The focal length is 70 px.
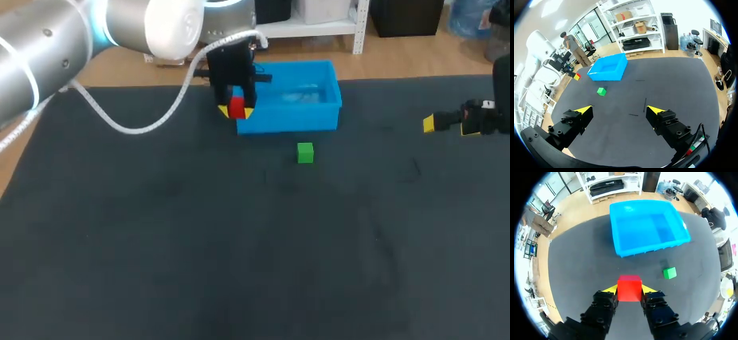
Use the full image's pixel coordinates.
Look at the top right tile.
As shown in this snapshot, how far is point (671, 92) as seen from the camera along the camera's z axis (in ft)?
0.790

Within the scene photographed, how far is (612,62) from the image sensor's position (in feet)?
1.671

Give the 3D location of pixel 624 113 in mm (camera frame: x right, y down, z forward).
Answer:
(9, 125, 268)

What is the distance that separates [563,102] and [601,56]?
2398 millimetres

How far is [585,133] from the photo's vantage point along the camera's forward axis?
0.825 feet

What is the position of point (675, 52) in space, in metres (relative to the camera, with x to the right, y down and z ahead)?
(1.280, -0.700, 1.351)

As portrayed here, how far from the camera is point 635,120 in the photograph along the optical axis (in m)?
0.234

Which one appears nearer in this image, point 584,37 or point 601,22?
point 601,22

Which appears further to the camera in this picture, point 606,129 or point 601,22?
point 601,22

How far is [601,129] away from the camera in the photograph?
252 millimetres

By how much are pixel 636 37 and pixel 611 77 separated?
195.8 cm

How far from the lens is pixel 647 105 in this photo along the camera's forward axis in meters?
0.254

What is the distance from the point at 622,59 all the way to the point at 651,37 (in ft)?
5.216

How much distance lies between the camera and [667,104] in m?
0.222

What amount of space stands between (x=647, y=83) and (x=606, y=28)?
374.8cm

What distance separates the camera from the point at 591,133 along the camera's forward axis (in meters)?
0.247

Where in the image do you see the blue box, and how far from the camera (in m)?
[609,68], 0.517 m

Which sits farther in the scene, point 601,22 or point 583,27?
point 583,27
